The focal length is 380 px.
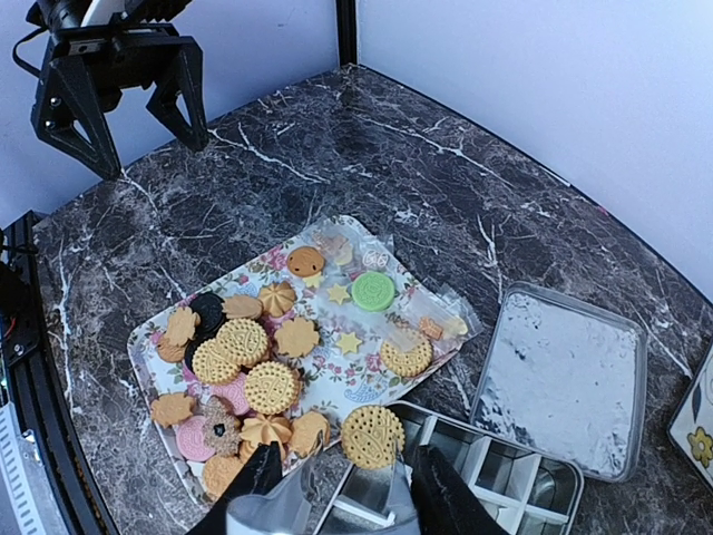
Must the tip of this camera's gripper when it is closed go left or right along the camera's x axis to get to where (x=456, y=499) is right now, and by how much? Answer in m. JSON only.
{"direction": "right", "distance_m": 0.022}

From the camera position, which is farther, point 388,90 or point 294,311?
point 388,90

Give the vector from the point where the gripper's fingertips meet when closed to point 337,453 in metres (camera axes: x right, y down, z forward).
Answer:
(-0.008, 0.109, 0.213)

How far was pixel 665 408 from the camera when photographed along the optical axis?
0.975 ft

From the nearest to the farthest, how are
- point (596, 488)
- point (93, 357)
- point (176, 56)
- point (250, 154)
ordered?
point (176, 56) → point (596, 488) → point (93, 357) → point (250, 154)

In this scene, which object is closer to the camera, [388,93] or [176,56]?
[176,56]

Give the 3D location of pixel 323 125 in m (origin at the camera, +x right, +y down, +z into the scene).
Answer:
(-0.036, -0.232, 0.591)

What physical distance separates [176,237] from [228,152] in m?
0.179

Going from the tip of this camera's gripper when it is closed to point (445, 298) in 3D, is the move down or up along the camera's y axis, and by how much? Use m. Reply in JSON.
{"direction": "up", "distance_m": 0.023}

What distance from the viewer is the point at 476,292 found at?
398mm

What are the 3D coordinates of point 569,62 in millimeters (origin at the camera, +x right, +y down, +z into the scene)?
(308, -282, 411)

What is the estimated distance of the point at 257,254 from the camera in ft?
1.442

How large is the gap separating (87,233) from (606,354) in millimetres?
694

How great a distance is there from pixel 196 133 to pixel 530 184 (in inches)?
17.75

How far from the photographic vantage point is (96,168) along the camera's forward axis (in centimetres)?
19.0

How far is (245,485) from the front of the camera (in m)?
0.072

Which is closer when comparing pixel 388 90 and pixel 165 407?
pixel 165 407

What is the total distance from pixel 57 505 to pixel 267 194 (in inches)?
17.99

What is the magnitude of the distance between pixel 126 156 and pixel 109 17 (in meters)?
0.479

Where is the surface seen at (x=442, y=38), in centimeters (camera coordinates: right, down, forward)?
(16.7, -39.5, 56.1)

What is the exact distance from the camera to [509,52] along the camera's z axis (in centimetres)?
48.0

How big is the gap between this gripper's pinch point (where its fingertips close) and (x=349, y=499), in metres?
0.192

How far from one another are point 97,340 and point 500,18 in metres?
0.695

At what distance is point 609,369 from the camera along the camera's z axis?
33.1 cm

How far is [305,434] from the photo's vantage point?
0.299 meters

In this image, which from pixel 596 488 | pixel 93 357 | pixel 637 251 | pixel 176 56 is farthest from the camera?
pixel 637 251

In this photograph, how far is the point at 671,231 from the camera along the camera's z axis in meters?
0.405
